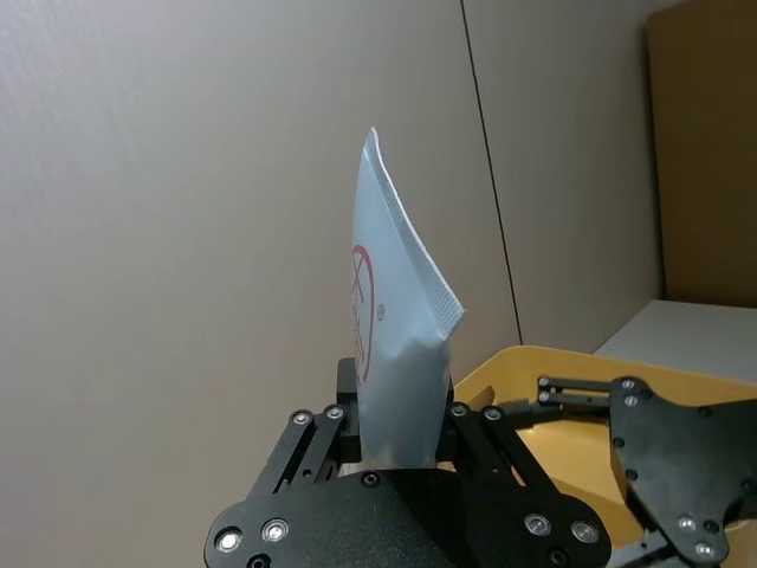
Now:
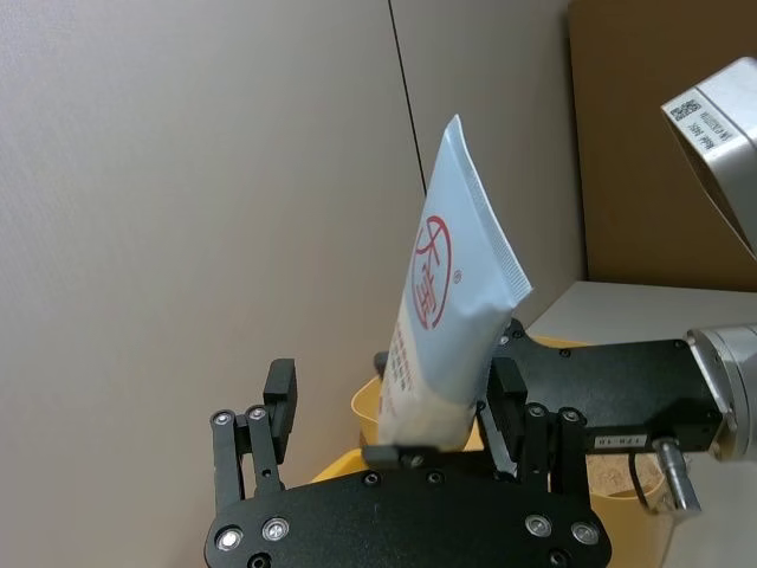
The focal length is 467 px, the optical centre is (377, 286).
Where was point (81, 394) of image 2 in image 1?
[188, 397]
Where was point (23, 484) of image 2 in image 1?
[141, 473]
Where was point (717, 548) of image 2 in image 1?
out of view
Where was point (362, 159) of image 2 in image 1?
[438, 181]
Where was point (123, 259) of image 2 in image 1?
[226, 278]
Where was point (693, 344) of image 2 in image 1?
out of view
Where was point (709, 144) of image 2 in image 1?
out of view
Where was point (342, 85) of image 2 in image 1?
[421, 112]
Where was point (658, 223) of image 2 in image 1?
[745, 241]
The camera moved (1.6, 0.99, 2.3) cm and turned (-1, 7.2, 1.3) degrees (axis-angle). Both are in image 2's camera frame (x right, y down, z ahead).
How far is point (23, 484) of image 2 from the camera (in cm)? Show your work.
Match in image 1: (141, 473)
Lens distortion: small
With the camera's turn undone = (141, 473) rotated by (1, -7.2, -1.3) degrees = (69, 484)
Parallax in x = 69 - 23 = 46 px
Pixels from centre = 69 - 377 = -308 px
Depth = (focal length * move right - pixels from centre * move ahead) / parallax = (467 * 1.6 - (-308) * 2.3) / 46 = (747.2 - (-708.4)) / 46 = 1455.6 / 46 = 31.6 cm
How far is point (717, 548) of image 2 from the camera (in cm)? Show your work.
Match in image 1: out of view, so can't triangulate
Depth by eye ≈ 40.3 cm
